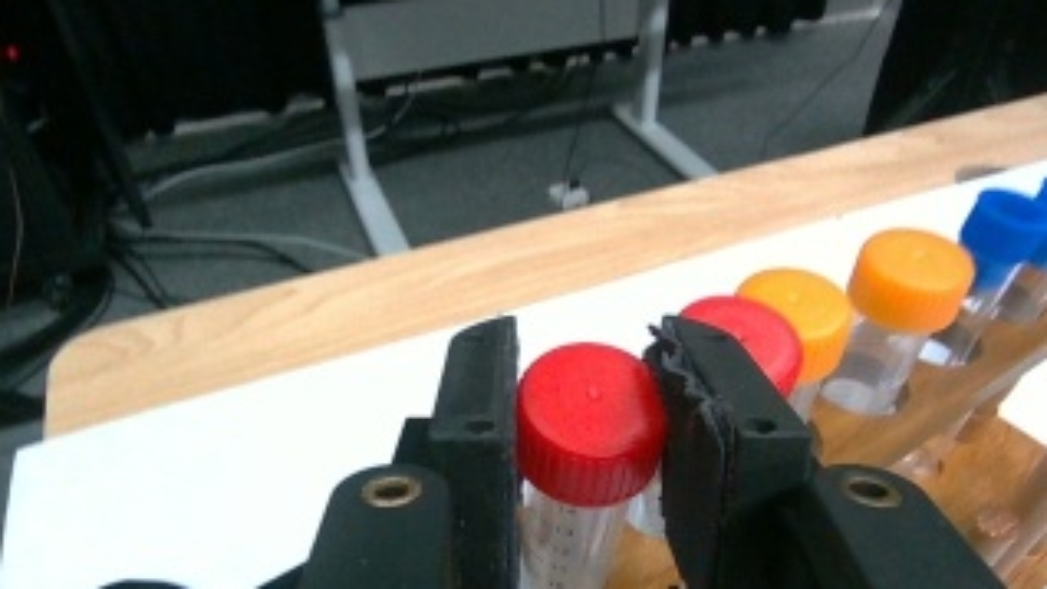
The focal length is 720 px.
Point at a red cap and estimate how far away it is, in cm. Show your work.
Pixel: (590, 412)
Edges: (590, 343), (590, 505)
Apparent span = 505 - 343 = 162 px
Actual span ≈ 2.1 cm
Depth = focal length × actual span / apparent span = 720 × 2.1 / 162 = 9.3 cm
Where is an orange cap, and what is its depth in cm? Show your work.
Pixel: (795, 291)
Edges: (775, 271), (837, 360)
Apparent span = √((837 - 775)² + (360 - 271)²) = 108 px
Actual span ≈ 2.0 cm
Depth = focal length × actual span / apparent span = 720 × 2.0 / 108 = 13.3 cm
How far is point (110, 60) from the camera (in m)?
1.72
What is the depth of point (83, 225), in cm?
130.6
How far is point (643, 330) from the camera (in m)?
0.32
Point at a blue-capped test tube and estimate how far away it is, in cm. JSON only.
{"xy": [1005, 228], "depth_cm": 15.5}
